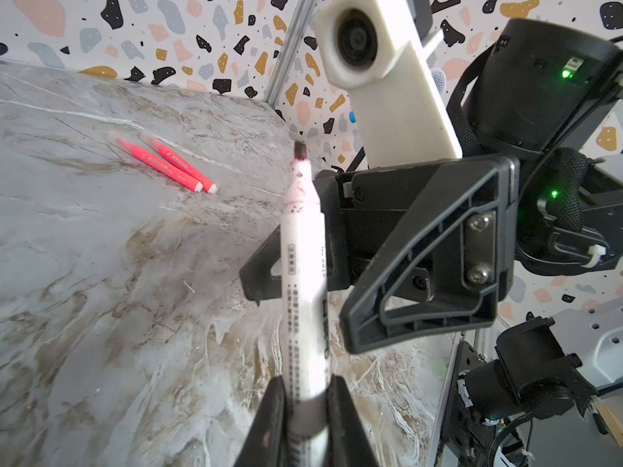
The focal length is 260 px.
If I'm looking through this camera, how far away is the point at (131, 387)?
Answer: Around 8.1 in.
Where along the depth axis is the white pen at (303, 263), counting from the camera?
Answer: Around 3.3 in.
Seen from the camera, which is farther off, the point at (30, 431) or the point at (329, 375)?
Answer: The point at (30, 431).
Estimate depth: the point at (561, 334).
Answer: Around 11.8 in.
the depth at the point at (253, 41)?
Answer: Around 25.6 in.
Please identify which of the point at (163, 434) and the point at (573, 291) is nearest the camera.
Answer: The point at (163, 434).
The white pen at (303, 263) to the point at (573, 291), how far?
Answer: Around 28.6 in.
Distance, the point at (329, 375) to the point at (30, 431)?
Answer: Around 8.5 in.
